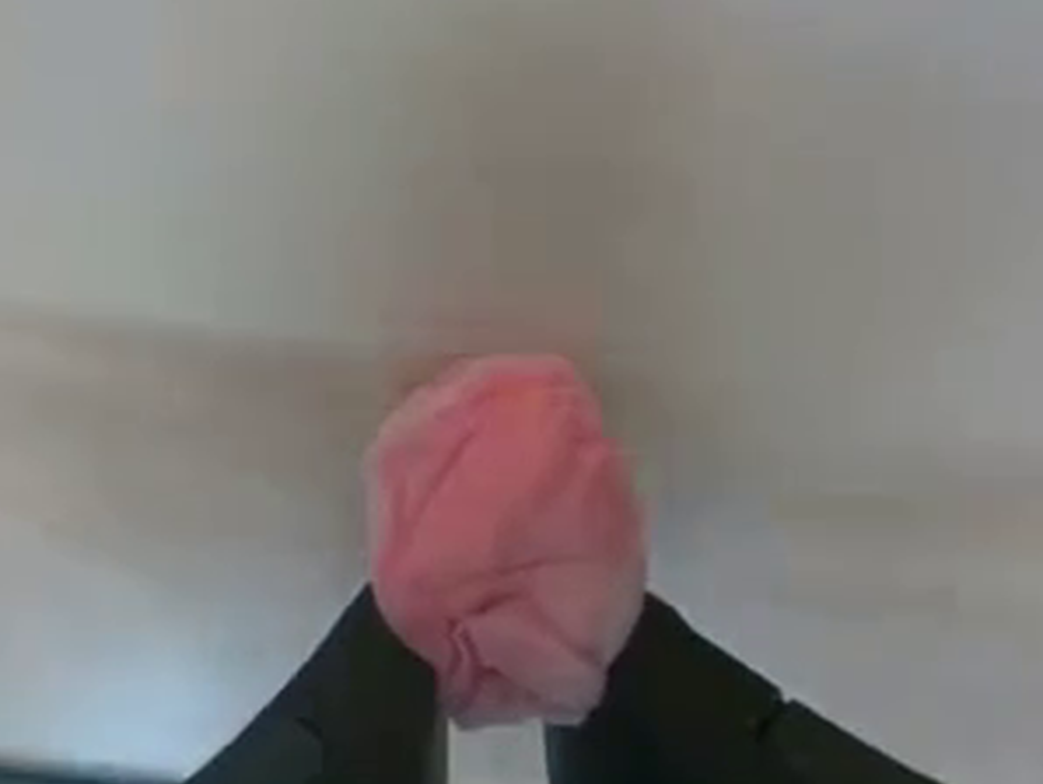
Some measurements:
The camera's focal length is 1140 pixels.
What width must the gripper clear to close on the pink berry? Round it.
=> 2 centimetres.
